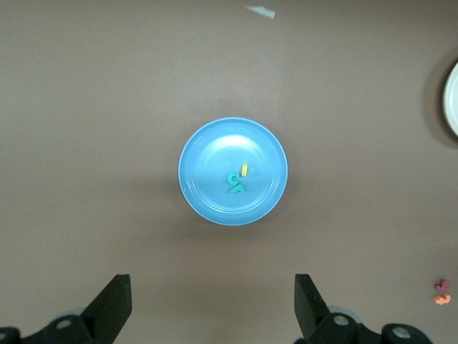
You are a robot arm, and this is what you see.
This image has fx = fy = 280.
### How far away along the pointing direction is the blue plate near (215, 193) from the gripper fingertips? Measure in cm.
~36.0 cm

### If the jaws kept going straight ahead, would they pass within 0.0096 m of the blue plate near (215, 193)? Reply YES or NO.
NO

